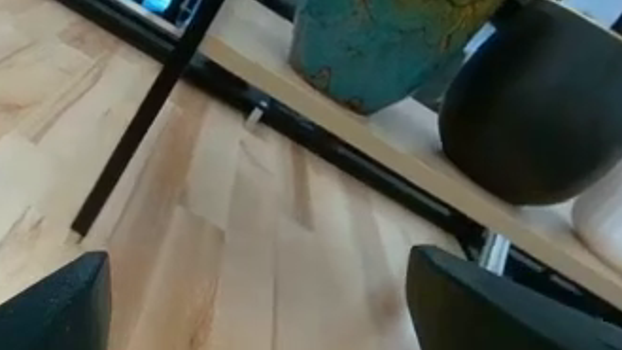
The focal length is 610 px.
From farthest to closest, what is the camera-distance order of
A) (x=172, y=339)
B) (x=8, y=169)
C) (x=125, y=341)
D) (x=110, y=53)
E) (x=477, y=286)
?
(x=110, y=53)
(x=8, y=169)
(x=172, y=339)
(x=125, y=341)
(x=477, y=286)

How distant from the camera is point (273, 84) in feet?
1.112

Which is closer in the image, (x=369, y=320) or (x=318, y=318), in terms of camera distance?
(x=318, y=318)

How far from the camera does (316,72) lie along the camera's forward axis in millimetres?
357

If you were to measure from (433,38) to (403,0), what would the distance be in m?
0.028

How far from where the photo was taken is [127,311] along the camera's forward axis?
33.6 cm

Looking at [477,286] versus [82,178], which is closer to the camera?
[477,286]

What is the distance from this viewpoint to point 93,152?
1.495 feet

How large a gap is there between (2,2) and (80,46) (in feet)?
0.295

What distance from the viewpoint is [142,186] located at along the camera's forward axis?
1.503 feet

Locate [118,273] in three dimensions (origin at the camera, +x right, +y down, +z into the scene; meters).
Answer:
(-0.117, 0.060, 0.358)

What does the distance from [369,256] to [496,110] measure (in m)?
0.267

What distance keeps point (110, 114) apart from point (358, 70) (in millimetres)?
268

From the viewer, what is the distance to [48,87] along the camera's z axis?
0.495m

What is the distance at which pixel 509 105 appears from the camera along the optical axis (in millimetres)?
382

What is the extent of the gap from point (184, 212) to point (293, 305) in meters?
0.108

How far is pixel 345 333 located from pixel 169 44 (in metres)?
0.436

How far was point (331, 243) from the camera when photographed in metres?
0.592

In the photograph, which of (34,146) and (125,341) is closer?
(125,341)

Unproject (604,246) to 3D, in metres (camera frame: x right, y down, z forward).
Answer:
(0.188, 0.047, 0.440)

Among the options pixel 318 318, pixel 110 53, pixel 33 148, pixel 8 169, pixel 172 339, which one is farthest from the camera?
pixel 110 53

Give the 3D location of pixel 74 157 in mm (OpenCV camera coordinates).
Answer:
(-174, -13, 430)

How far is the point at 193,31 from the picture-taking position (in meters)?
0.315
